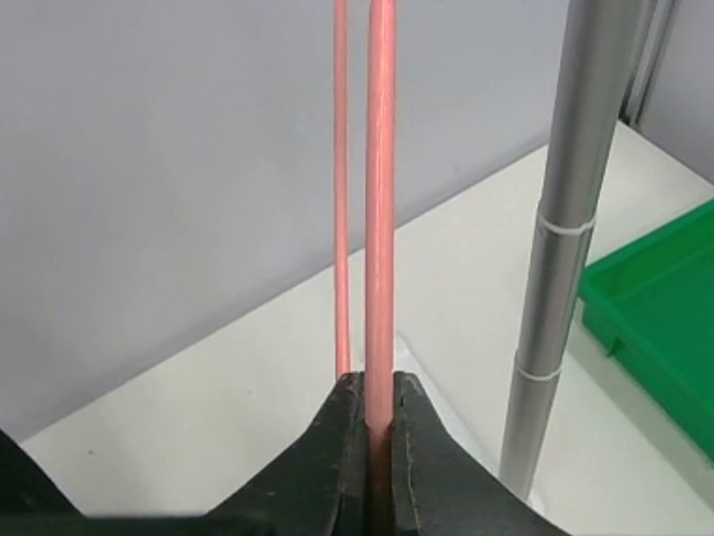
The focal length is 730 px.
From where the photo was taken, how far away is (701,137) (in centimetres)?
82.0

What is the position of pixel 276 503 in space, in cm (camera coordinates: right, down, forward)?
(-0.9, 2.7, 8.2)

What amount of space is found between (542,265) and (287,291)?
45.7 cm

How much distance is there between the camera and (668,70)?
32.11 inches

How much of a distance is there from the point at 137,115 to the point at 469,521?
48.5 cm

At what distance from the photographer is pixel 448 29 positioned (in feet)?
2.09

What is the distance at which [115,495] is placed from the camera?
59.4cm

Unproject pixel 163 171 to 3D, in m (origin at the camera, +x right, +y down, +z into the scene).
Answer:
(-0.144, -0.072, 0.555)

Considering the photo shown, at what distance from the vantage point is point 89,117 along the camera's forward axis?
19.38 inches

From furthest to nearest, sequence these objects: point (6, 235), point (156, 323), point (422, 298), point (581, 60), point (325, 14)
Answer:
point (422, 298)
point (156, 323)
point (325, 14)
point (6, 235)
point (581, 60)

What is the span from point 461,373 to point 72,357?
33.5 centimetres

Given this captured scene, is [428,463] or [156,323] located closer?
[428,463]

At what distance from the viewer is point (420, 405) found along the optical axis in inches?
4.80

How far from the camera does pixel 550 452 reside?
1.950ft

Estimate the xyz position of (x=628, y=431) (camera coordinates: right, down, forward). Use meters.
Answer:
(0.228, 0.137, 0.601)

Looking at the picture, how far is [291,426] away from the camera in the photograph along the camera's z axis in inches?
24.32

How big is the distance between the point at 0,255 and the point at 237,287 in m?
0.22

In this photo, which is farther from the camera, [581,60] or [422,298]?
[422,298]

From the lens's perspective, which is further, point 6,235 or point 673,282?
point 673,282

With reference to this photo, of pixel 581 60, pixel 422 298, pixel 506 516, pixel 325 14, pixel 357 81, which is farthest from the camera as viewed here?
pixel 422 298

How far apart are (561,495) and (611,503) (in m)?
0.04

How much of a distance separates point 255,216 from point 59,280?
17.0 cm

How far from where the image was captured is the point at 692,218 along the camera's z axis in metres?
0.67
